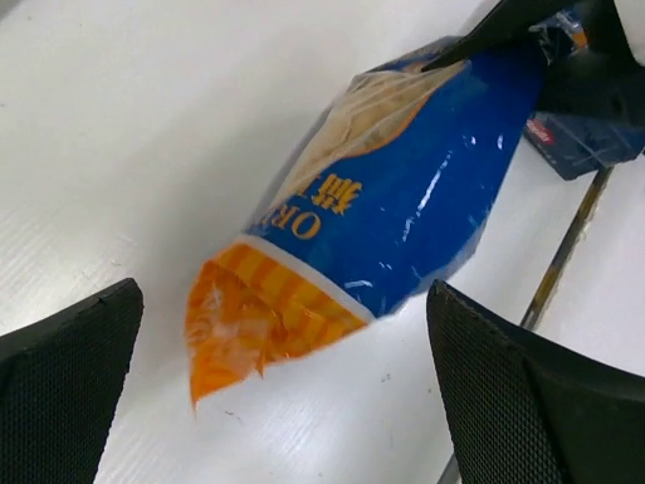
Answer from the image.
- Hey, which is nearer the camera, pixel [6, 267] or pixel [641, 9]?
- pixel [641, 9]
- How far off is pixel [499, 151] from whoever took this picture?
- 8.4 inches
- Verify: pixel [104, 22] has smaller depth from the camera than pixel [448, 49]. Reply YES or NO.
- NO
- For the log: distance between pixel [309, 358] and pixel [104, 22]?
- 11.1 inches
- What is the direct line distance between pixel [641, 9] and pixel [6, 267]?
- 13.3 inches
